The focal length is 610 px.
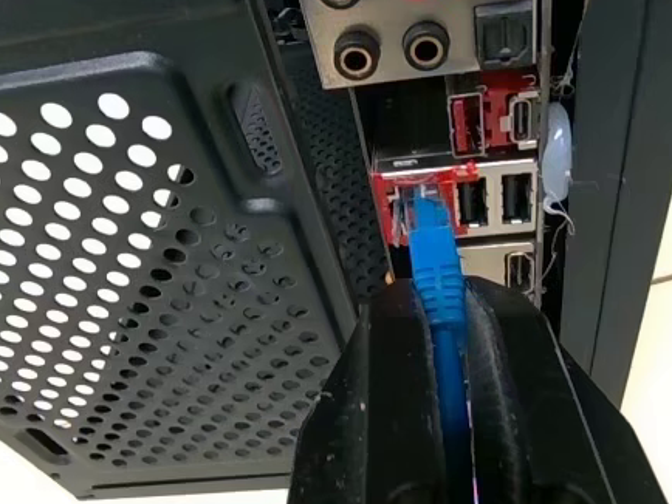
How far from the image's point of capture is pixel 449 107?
10.7 centimetres

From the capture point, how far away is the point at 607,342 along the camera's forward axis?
5.79 inches

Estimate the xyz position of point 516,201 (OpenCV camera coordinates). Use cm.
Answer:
(3.6, -1.0, 12.0)

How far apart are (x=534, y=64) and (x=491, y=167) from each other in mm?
20

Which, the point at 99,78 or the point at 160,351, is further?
the point at 160,351

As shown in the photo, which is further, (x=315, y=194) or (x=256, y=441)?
(x=256, y=441)

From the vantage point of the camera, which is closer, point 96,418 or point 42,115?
point 42,115

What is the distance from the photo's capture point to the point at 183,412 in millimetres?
178

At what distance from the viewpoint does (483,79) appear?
10.3 centimetres

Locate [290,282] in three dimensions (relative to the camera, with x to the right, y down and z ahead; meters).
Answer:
(-0.010, 0.007, 0.136)

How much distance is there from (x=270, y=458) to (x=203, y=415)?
0.100ft

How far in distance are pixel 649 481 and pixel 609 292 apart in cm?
8.4

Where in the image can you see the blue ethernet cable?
[445, 320]

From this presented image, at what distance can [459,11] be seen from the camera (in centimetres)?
9.3

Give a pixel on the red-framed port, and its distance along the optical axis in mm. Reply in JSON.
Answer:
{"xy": [392, 200], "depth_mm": 121}

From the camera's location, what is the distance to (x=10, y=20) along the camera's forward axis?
0.311ft

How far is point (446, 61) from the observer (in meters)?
0.10

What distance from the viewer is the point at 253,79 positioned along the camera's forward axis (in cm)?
10.1

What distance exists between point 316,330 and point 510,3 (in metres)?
0.09
